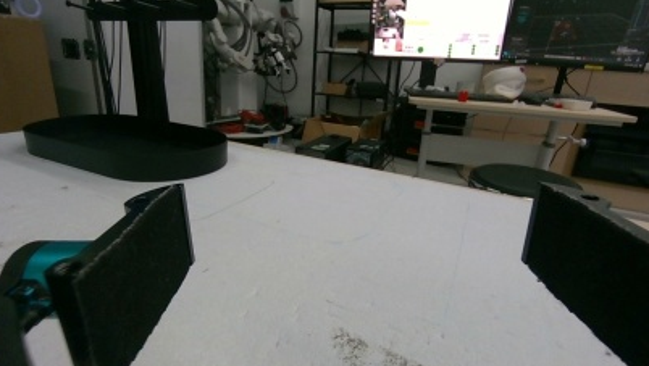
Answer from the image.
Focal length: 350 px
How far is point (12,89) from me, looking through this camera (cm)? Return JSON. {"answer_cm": 168.0}
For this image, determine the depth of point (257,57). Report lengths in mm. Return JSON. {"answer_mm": 3091}
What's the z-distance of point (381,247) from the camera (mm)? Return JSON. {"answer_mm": 271}
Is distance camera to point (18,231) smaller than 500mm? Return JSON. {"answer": true}
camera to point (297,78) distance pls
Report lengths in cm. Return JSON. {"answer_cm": 336.3}
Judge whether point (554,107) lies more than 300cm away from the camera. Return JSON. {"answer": false}
